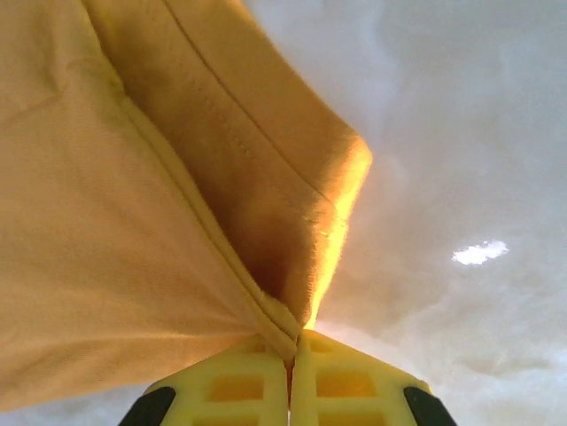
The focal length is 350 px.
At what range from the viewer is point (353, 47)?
8.2 centimetres

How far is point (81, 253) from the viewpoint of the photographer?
113 millimetres

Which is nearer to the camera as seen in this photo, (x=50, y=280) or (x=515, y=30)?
(x=515, y=30)

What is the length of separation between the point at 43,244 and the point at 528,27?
0.15 metres

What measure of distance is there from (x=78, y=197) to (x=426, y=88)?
10.3cm

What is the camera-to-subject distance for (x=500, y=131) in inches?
3.18

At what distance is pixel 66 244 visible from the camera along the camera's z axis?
0.11 m

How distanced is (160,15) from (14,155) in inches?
2.51

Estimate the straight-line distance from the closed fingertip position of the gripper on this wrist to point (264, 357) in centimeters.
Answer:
2.0

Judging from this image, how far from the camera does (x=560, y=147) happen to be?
7.9 centimetres

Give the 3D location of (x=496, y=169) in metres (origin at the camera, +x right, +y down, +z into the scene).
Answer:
(0.051, -0.011, 0.083)

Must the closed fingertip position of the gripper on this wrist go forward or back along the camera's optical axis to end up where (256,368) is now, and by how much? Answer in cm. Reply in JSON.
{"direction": "back", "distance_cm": 2.2}

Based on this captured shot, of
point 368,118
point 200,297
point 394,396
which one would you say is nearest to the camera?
point 394,396

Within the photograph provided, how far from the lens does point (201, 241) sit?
3.84 inches

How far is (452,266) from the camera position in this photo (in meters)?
0.09

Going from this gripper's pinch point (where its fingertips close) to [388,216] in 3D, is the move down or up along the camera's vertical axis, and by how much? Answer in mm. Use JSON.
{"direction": "up", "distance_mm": 35}

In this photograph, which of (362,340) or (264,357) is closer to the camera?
(264,357)

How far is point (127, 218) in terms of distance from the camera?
10.5cm

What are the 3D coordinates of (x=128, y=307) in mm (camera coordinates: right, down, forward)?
(-51, 30, 114)

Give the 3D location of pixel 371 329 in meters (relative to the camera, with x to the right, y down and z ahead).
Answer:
(0.026, 0.033, 0.102)

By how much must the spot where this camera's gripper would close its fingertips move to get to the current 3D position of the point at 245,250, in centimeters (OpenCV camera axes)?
(-1.2, -2.6, 0.7)

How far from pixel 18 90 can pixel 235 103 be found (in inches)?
2.58

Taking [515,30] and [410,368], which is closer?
[515,30]

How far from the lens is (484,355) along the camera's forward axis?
3.81 inches

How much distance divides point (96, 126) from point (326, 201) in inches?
2.62

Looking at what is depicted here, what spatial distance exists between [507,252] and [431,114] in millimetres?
40

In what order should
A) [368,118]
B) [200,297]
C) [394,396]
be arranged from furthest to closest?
[200,297], [368,118], [394,396]
